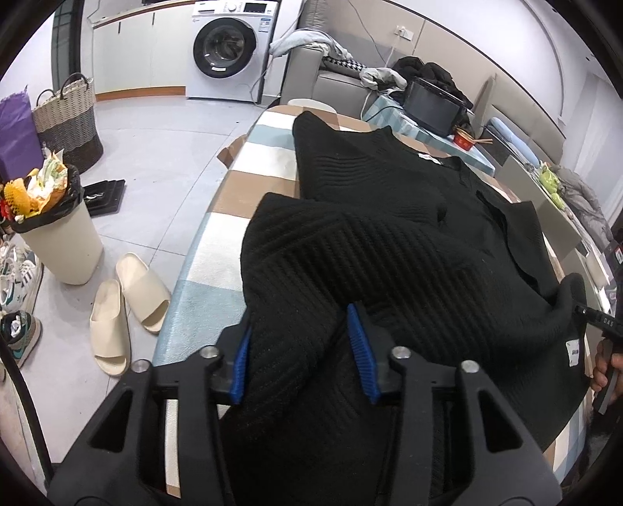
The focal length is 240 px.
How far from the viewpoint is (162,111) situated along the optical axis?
1.607m

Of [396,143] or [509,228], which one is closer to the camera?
[509,228]

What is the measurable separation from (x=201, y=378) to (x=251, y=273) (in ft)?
0.201

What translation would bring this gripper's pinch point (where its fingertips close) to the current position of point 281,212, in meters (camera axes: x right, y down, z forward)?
(-0.012, -0.054, 0.000)

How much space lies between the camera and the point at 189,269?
182 millimetres

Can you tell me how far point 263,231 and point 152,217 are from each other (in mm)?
1021

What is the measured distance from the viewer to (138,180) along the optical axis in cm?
103.6

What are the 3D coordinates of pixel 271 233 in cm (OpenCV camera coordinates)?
(-1.7, -0.7, 12.5)

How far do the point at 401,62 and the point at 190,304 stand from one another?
284.6 centimetres

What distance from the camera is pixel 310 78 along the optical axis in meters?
1.459

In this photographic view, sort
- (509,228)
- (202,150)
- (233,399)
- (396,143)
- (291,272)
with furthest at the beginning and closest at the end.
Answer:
(202,150) → (396,143) → (509,228) → (291,272) → (233,399)

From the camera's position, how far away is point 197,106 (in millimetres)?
1750

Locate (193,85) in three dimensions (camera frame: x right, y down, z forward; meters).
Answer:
(-1.052, -1.553, 1.740)

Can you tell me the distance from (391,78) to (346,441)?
2058 millimetres

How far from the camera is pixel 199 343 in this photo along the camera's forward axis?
0.486 ft

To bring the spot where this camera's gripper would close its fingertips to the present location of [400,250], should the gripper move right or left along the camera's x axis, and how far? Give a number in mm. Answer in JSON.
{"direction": "right", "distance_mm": 53}

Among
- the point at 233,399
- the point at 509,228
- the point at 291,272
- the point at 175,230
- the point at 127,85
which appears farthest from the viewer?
the point at 127,85

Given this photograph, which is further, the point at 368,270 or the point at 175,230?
the point at 175,230

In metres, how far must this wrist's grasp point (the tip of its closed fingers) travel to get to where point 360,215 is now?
0.062

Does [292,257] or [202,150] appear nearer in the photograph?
[292,257]

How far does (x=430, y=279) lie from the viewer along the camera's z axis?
0.122 meters

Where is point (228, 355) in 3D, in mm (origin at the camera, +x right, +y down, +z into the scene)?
(-26, 38, 77)

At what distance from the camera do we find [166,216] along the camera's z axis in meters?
0.931

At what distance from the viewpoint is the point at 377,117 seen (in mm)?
1395

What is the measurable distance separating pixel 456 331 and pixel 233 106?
228.9 centimetres

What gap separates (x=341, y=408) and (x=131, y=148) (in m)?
1.771

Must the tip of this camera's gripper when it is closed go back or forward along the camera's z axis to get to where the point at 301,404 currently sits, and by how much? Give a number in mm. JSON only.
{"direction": "back", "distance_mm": 36}
